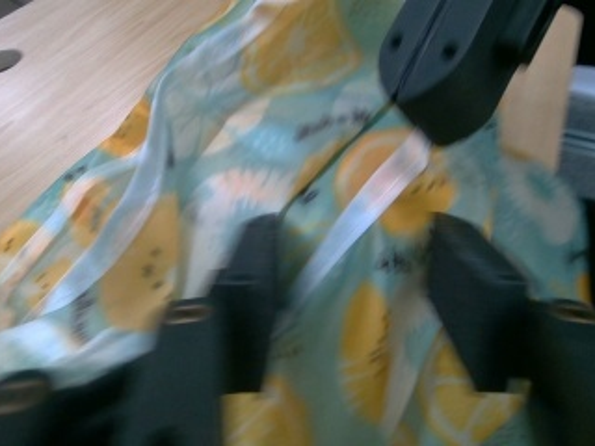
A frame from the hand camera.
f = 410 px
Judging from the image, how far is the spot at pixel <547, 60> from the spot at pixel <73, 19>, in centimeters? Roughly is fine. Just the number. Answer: 49
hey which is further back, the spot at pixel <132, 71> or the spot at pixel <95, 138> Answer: spot at pixel <132, 71>
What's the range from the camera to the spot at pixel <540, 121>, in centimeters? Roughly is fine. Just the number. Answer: 27
